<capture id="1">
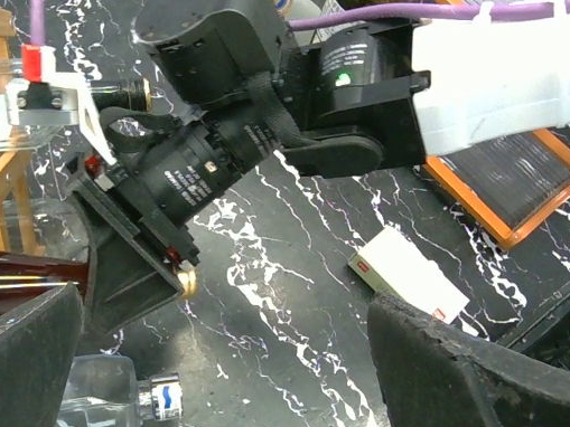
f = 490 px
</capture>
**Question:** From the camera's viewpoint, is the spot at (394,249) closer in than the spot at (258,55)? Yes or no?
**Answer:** No.

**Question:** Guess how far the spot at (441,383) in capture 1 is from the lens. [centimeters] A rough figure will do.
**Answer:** 10 centimetres.

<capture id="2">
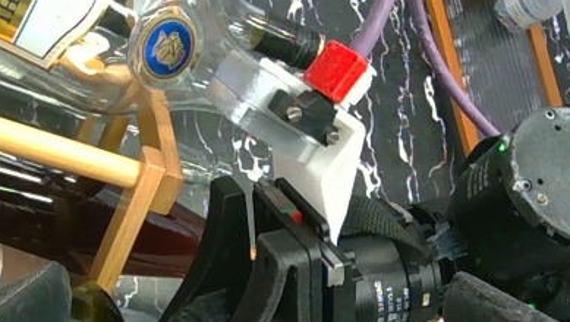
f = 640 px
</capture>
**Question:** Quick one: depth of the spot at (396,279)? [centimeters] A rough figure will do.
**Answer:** 27 centimetres.

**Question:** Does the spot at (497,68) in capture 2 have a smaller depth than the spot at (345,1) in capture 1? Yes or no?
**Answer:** No.

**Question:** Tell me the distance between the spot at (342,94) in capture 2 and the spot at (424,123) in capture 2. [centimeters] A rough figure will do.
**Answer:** 48 centimetres.

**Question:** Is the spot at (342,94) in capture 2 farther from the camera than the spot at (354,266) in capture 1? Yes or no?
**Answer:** No.

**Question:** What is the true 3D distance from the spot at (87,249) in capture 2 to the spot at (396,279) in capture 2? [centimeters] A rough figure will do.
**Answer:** 16 centimetres.

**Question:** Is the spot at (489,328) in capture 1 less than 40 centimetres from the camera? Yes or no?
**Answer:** No.

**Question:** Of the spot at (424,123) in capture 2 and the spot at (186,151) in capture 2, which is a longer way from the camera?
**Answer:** The spot at (424,123) in capture 2.

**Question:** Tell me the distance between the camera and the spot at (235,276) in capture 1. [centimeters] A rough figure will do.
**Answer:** 49 centimetres.

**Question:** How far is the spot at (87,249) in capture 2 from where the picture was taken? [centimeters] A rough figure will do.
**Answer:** 32 centimetres.

